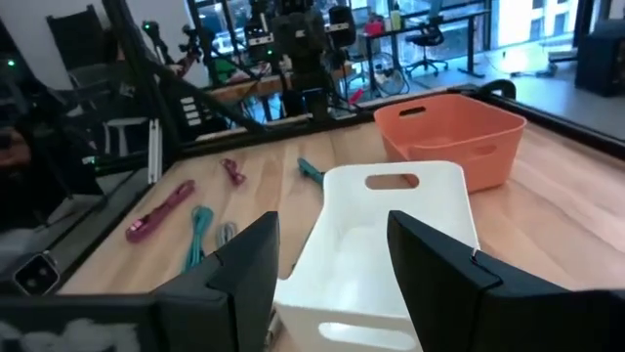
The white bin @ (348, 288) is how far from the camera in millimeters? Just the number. 298
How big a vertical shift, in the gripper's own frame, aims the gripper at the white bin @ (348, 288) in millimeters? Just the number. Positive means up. -149
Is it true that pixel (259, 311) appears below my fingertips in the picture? yes
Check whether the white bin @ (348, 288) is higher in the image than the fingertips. no
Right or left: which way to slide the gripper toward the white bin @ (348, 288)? right
